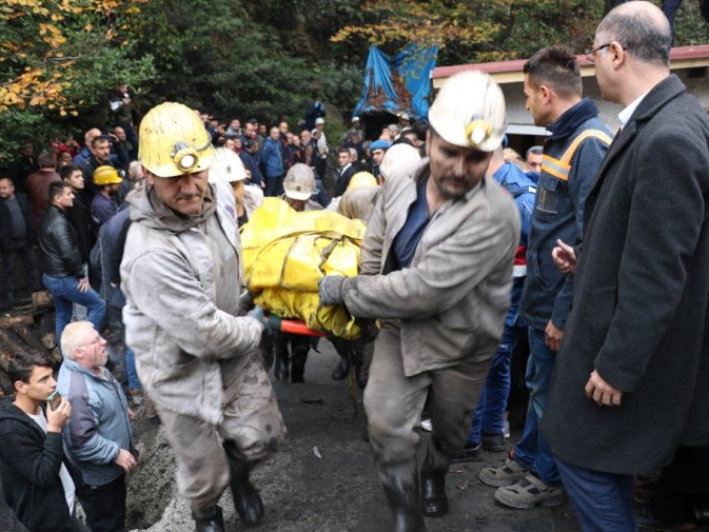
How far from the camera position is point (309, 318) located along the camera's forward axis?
3.74 metres

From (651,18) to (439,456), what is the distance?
230 cm

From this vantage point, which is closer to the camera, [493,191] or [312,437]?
[493,191]

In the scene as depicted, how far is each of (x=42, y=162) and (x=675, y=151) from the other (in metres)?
10.0

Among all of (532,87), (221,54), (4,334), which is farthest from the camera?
(221,54)

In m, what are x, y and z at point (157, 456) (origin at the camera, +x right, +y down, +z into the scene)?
(-1.62, 1.56, 5.25)

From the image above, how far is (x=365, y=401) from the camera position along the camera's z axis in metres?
3.19

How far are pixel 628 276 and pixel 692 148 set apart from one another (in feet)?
1.64

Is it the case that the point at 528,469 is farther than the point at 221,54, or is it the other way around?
the point at 221,54

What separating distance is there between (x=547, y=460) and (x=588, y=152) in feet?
5.50

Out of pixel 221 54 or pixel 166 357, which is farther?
pixel 221 54

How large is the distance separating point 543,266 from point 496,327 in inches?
20.6

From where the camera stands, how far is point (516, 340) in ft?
13.8

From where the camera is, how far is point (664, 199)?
2291 mm

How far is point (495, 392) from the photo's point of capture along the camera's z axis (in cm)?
419

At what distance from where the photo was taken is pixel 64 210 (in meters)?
7.62

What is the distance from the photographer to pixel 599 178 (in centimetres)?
267

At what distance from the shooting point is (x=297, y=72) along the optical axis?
22.1 m

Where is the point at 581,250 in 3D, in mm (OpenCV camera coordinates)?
(1001, -70, 2856)

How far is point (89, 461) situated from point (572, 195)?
3.29m

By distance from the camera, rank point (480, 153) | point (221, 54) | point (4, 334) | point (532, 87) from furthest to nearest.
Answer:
1. point (221, 54)
2. point (4, 334)
3. point (532, 87)
4. point (480, 153)

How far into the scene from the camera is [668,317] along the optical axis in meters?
2.33

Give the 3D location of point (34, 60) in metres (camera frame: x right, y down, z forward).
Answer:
(-4.57, -2.93, 9.10)
